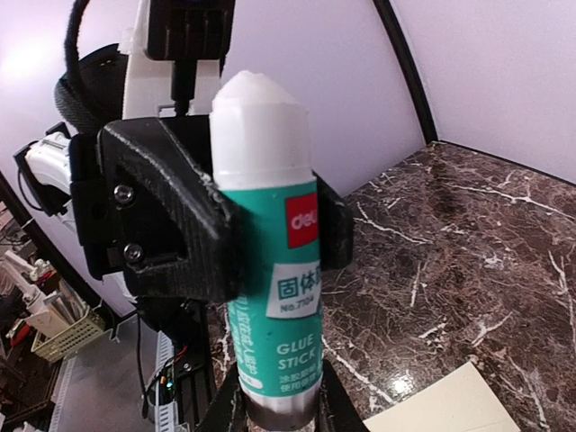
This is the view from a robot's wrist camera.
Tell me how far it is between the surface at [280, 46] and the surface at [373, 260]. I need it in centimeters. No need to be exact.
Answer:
49 cm
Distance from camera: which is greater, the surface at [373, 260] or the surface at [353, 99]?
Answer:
the surface at [353, 99]
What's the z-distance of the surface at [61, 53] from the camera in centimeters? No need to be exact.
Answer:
48 cm
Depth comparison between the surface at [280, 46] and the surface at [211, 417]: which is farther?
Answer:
the surface at [280, 46]
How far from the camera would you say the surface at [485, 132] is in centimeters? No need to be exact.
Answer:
58 cm
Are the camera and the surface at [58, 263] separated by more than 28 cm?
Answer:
yes
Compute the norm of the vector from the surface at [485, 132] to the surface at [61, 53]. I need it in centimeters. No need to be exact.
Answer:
95 cm
